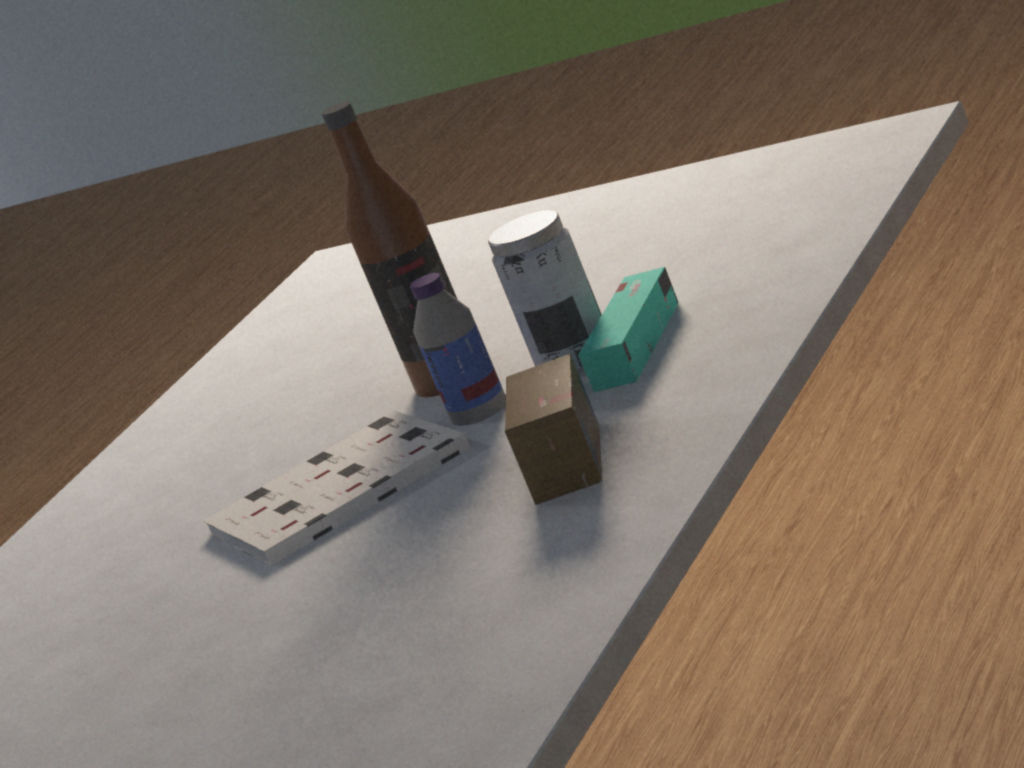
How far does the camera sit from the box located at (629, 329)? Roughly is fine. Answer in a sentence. From the lens, the box located at (629, 329) is about 8 feet away.
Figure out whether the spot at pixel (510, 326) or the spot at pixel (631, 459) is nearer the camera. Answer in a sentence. Between the spot at pixel (631, 459) and the spot at pixel (510, 326), the lens is nearest to the spot at pixel (631, 459).
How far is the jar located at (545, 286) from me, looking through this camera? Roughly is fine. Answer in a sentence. The distance from the camera to the jar located at (545, 286) is 8 feet.
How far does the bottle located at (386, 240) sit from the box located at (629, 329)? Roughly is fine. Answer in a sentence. A string stretched from the box located at (629, 329) to the bottle located at (386, 240) would measure 1 foot.
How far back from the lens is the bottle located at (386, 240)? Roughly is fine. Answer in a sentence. The bottle located at (386, 240) is at a depth of 8 feet.
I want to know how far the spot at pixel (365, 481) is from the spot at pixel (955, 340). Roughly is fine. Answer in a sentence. Between the spot at pixel (365, 481) and the spot at pixel (955, 340), the distance is 7 feet.
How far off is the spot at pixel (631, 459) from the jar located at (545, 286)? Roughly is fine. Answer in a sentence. The estimated distance from the spot at pixel (631, 459) to the jar located at (545, 286) is 1 foot.
